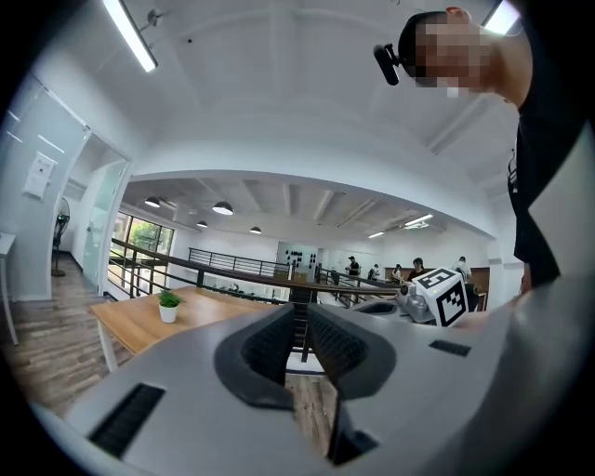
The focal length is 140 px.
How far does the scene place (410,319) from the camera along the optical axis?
5.97 inches

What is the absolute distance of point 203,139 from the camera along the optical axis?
5.345 feet

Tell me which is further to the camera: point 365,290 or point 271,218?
point 271,218

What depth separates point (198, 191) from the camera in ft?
16.011

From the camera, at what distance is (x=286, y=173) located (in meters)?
1.537

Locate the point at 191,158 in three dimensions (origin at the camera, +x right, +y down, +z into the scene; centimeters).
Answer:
(-153.7, -111.2, 155.9)

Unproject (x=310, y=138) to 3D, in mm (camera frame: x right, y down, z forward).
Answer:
(151, -1313, 1648)

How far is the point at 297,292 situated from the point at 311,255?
2337 millimetres

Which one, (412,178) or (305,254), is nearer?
(412,178)

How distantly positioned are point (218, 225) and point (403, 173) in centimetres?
738.7

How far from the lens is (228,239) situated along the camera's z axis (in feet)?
21.834

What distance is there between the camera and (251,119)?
1691 millimetres

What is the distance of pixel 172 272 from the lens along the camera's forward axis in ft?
17.294

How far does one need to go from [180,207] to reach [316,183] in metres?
5.449

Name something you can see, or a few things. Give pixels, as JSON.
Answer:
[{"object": "plant", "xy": [168, 302]}, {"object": "table", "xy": [140, 321]}]

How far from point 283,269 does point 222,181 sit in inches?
183.31

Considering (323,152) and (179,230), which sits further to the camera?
(179,230)

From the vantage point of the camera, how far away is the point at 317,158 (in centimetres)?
159.3
